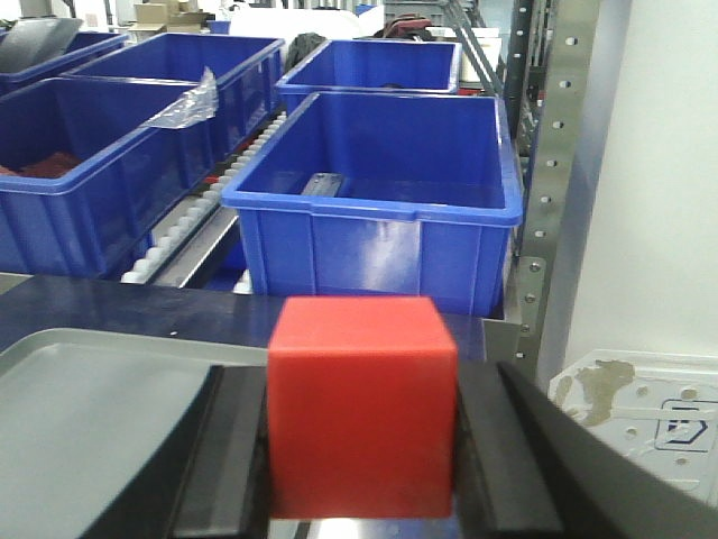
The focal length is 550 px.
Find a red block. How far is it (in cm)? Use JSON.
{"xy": [362, 375], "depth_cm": 9.4}
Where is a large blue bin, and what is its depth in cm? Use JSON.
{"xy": [427, 210], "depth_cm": 60.1}
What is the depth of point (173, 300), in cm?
68.6
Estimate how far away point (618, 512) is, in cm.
6.5
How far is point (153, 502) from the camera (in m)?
0.075
